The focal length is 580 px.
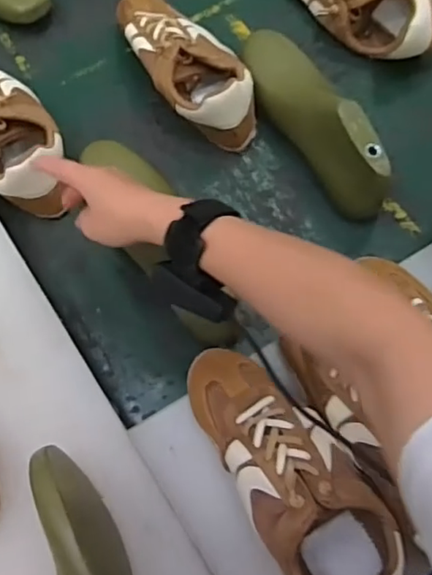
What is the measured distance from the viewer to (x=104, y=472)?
1.650 ft

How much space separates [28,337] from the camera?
1.802 ft

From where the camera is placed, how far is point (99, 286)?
0.623 m

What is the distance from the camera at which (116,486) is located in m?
0.500

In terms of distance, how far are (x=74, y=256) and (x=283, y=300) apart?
327 millimetres

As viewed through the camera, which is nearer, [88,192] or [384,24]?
[88,192]

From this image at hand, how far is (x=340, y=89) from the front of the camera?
74.3cm

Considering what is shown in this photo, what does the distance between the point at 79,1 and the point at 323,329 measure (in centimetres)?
62.0

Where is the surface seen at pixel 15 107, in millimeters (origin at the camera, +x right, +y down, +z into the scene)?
(-214, -192, 620)

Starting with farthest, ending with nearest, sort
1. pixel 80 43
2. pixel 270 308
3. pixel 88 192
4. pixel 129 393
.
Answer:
pixel 80 43 → pixel 129 393 → pixel 88 192 → pixel 270 308

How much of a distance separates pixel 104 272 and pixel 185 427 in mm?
199

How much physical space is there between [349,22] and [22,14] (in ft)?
1.326

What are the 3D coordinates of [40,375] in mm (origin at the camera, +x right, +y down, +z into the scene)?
(-165, 82, 532)

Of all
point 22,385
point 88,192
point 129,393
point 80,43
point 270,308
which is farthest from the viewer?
point 80,43

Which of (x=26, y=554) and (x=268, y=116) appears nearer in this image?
(x=26, y=554)

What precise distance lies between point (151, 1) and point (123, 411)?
0.500 metres

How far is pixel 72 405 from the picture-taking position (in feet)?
1.720

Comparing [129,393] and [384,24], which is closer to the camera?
[129,393]

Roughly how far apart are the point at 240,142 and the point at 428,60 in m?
0.270

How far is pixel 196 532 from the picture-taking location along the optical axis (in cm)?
49.4

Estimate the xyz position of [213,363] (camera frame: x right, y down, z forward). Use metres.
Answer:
(-0.002, 0.068, 0.512)

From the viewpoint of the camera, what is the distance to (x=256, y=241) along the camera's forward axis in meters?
0.397

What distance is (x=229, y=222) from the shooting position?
416 mm
